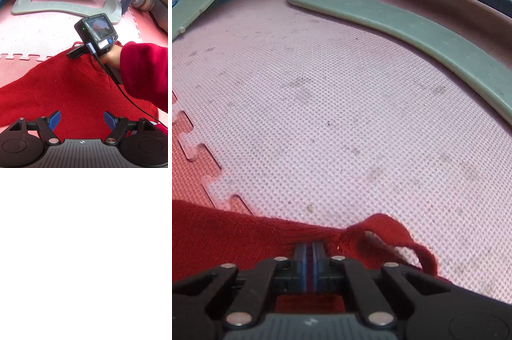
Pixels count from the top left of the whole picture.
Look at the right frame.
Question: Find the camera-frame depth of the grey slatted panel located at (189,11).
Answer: 0.384 m

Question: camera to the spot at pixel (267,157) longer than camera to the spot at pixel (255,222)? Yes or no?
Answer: yes

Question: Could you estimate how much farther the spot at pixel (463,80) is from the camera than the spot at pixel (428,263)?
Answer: 0.128 m

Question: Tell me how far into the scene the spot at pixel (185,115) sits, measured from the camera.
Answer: 0.246 m

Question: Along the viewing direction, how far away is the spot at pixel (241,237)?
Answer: 0.139 m

